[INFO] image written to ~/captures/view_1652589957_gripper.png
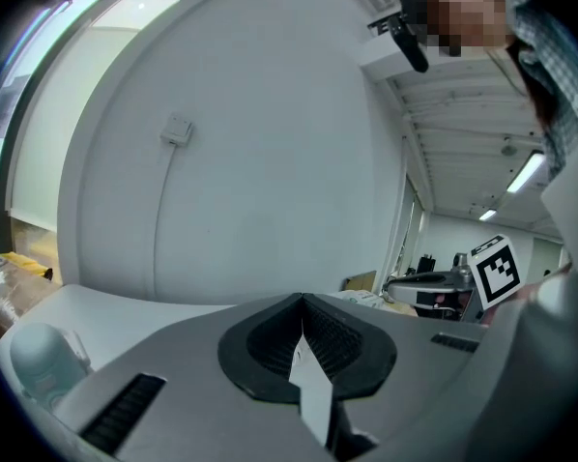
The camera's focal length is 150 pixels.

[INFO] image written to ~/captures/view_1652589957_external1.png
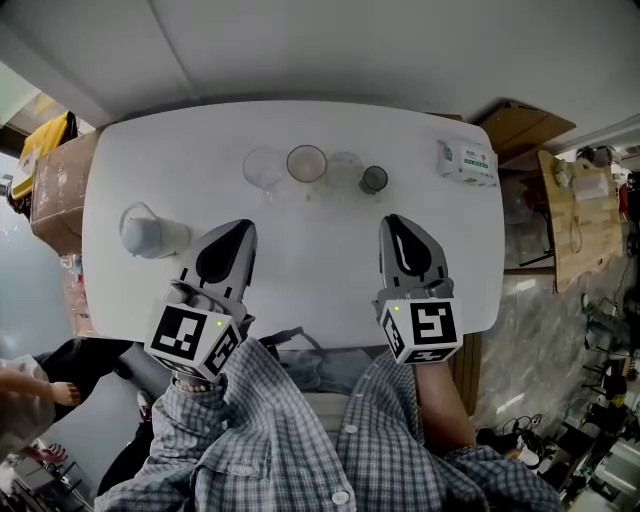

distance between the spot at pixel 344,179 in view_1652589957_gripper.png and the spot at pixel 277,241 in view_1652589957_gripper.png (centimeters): 54
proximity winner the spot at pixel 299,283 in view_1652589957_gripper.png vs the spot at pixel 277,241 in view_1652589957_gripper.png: spot at pixel 277,241 in view_1652589957_gripper.png
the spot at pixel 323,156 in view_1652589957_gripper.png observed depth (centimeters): 67
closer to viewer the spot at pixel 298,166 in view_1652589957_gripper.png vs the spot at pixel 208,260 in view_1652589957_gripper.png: spot at pixel 208,260 in view_1652589957_gripper.png
